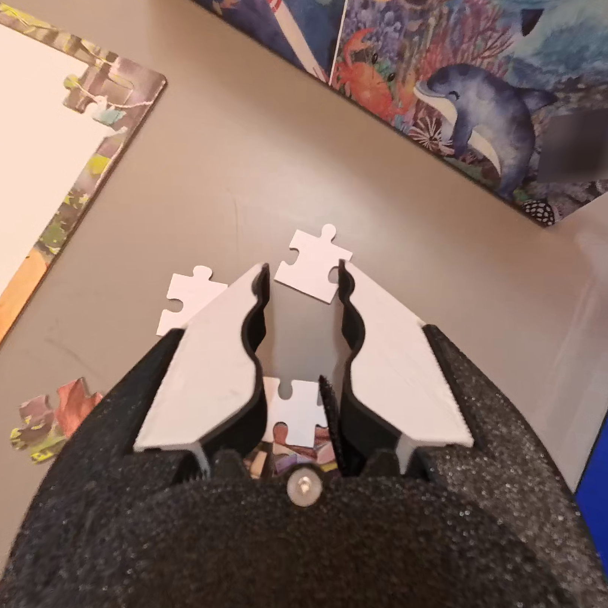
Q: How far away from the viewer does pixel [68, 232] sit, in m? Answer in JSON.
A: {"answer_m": 0.170}
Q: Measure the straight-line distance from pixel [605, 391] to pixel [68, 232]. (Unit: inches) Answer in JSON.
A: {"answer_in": 11.8}
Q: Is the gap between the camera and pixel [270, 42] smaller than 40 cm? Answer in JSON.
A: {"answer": true}
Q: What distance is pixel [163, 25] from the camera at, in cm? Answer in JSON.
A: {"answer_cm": 18.8}
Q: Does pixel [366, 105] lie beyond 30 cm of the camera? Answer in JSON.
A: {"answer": false}
